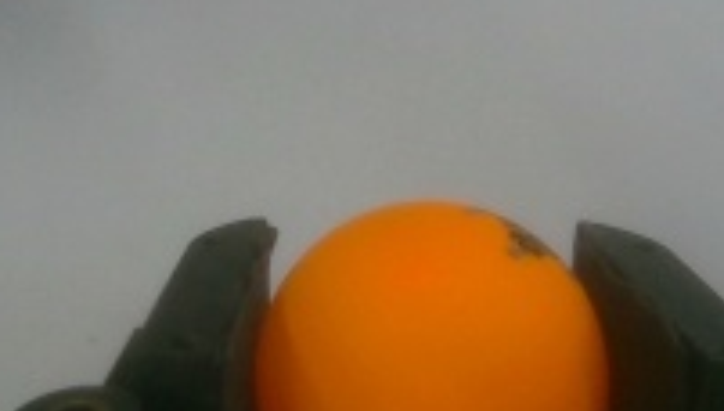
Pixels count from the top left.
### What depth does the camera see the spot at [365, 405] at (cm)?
7.4 cm

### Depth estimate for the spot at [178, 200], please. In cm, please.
19.6 cm

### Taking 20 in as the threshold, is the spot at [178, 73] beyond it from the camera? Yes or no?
No

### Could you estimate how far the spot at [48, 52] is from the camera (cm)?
22.6 cm

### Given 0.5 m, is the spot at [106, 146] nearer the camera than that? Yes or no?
Yes

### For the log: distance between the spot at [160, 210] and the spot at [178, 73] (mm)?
47 mm

